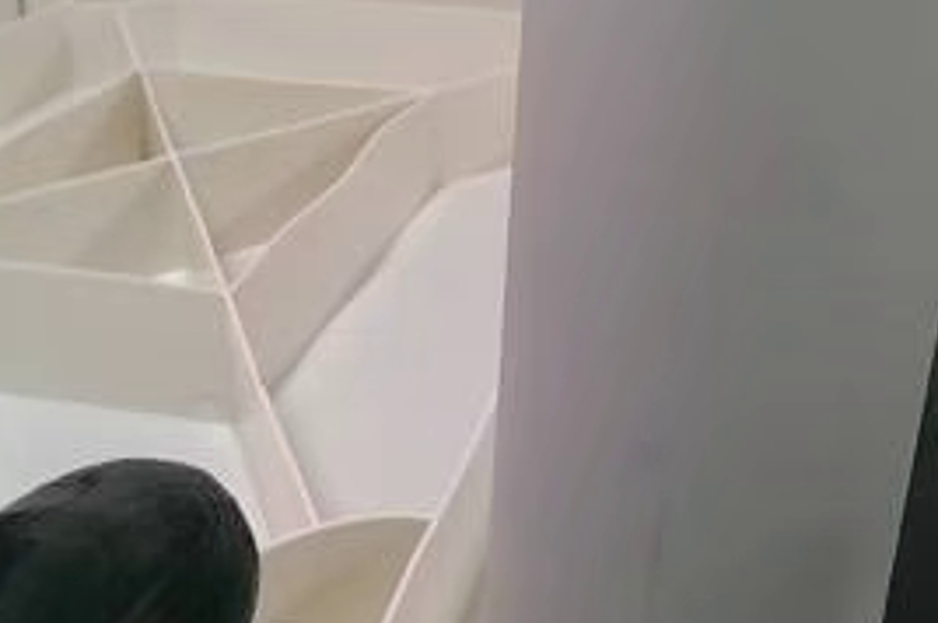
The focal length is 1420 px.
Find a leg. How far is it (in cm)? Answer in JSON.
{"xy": [726, 246], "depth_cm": 10.8}
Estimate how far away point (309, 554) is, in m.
0.24
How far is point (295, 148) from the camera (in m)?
0.43
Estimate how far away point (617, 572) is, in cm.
12.0
